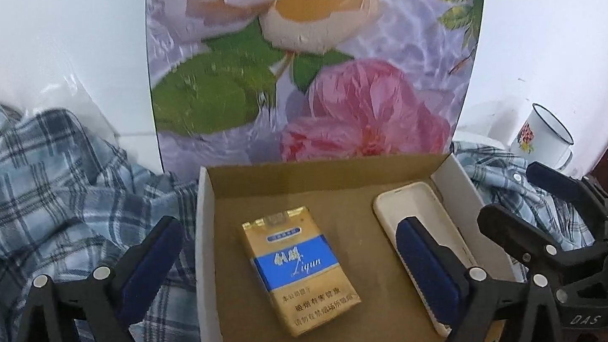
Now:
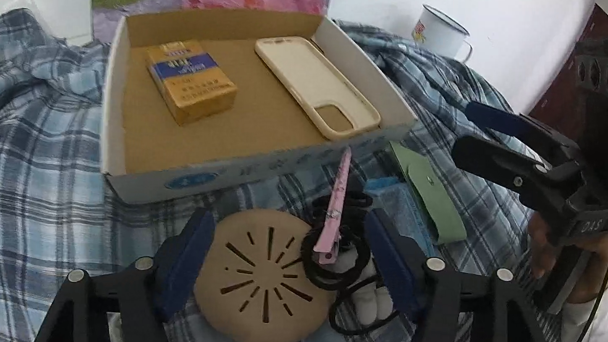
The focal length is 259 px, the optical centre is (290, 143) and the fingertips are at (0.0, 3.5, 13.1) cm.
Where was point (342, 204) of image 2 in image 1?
out of view
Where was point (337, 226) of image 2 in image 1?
out of view
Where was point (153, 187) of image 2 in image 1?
out of view
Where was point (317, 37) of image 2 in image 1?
[437, 177]
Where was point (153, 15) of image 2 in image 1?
[245, 168]
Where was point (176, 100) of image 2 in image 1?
[289, 322]
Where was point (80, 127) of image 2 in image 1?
[162, 315]
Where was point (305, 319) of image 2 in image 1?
out of view
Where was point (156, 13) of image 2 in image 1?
[249, 163]
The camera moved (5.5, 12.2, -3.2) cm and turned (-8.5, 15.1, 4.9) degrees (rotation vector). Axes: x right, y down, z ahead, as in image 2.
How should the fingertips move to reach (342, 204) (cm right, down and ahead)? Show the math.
In image 1: out of view, so can't triangulate
Depth by eye: about 14.6 cm
Right of the camera: about 3.1 cm
Down from the camera: about 3.6 cm
From the fingertips = (right, down, depth) - fingertips = (3.1, 3.6, 14.6) - (0.0, 3.5, 13.1) = (3.1, 0.1, 1.5) cm
Between the fingers? maybe
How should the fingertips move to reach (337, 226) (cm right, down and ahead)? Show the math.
In image 1: out of view, so can't triangulate
Depth by eye: about 13.2 cm
Right of the camera: about 2.6 cm
Down from the camera: about 4.5 cm
From the fingertips = (right, down, depth) - fingertips = (2.6, 4.5, 13.2) - (0.0, 3.5, 13.1) = (2.6, 1.0, 0.1) cm
Between the fingers? maybe
